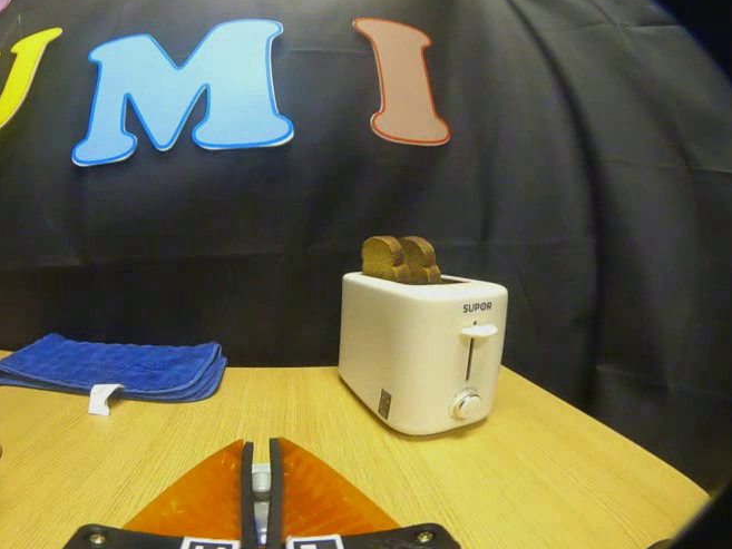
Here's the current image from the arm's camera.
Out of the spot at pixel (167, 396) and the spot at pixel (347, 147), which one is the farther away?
spot at pixel (347, 147)

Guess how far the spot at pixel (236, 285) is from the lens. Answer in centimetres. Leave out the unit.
50.0

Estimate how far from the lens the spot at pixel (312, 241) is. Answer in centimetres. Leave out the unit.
52.6

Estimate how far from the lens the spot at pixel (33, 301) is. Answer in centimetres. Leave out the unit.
39.7

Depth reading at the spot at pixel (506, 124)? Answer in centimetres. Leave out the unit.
58.6

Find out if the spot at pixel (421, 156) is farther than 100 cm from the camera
Nope.

